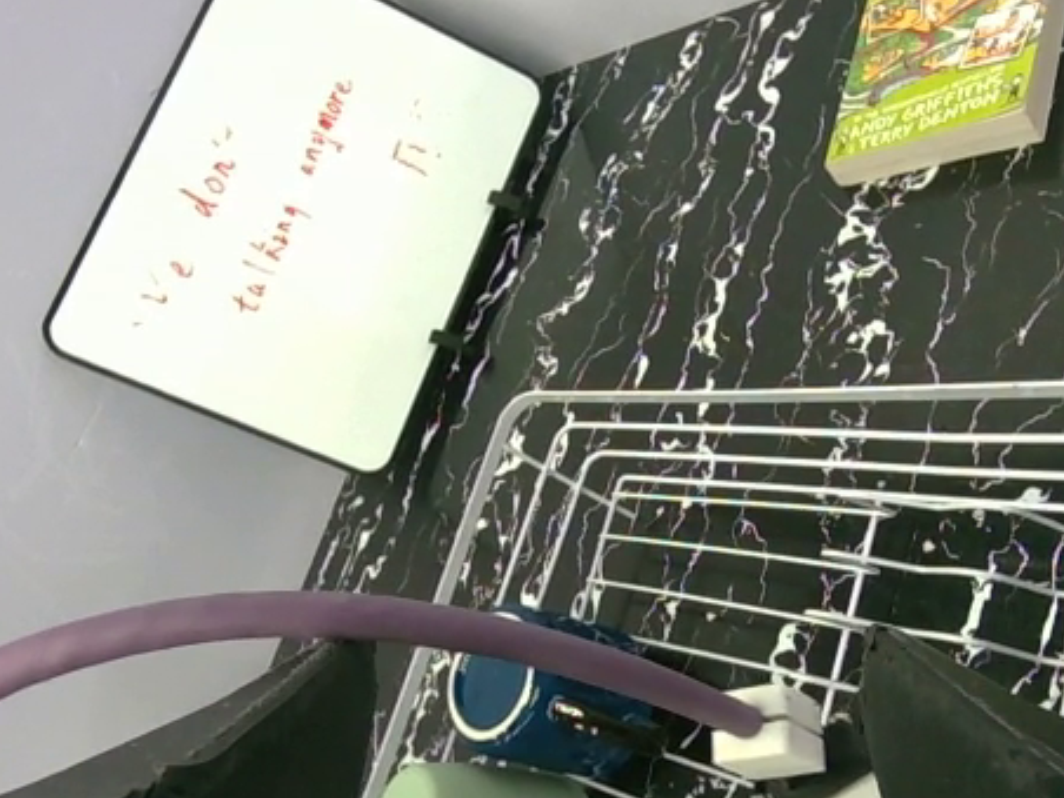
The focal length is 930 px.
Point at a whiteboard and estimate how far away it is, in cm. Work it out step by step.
Pixel: (276, 257)
Edge pixels: (143, 137), (458, 295)
Size in pixels = sqrt((458 - 143)**2 + (295 - 137)**2) = 352 px
Physical size ~ 28.7 cm
Distance from the camera = focal length * physical size / size in pixels = 930 * 28.7 / 352 = 75.8 cm
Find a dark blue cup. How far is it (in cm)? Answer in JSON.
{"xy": [523, 716], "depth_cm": 47.1}
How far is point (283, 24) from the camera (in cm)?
80.5
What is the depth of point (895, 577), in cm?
48.4
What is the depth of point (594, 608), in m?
0.614
